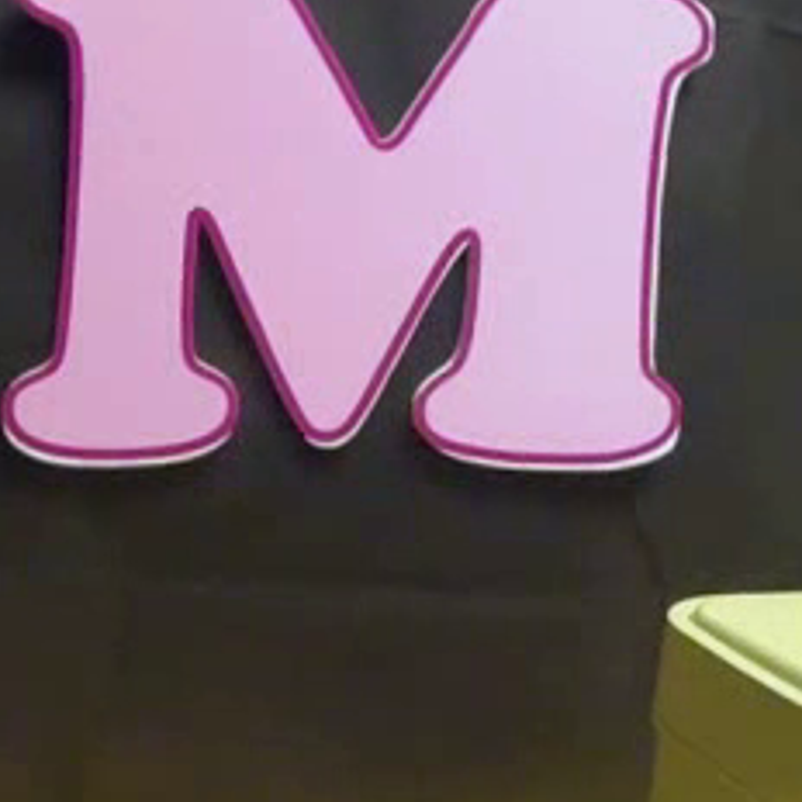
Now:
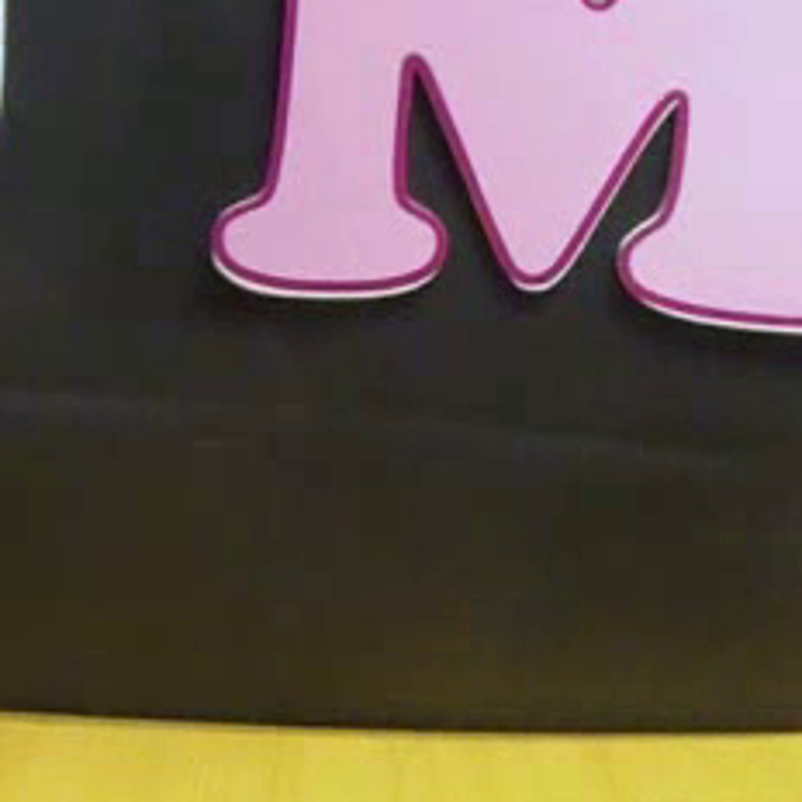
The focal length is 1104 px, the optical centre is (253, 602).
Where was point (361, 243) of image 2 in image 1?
[151, 408]
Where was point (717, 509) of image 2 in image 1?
[527, 643]
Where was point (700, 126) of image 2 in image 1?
[492, 264]
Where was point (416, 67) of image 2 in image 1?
[201, 221]
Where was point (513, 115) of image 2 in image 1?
[301, 266]
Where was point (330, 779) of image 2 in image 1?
out of view
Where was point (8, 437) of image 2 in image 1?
out of view
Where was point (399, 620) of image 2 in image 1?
[215, 770]
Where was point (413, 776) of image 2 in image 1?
out of view
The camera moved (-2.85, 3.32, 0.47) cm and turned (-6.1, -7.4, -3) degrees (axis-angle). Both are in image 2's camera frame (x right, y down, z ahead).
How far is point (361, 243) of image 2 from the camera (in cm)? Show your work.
Match in image 1: (151, 408)
Lens distortion: too large to triangulate
Depth: about 52.8 cm
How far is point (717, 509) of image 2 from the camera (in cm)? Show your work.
Match in image 1: (527, 643)
Lens distortion: too large to triangulate
Depth: about 60.4 cm
